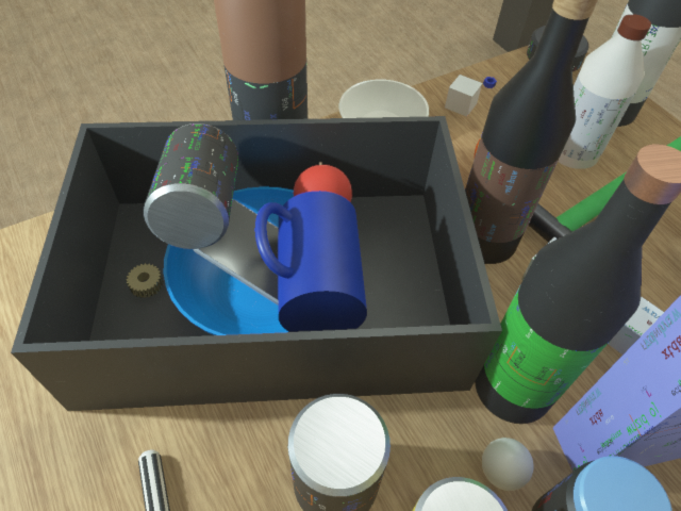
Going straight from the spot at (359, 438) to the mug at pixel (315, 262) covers 146 mm.
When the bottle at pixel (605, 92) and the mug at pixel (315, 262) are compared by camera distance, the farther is the bottle.
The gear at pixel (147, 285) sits 587 mm from the camera.
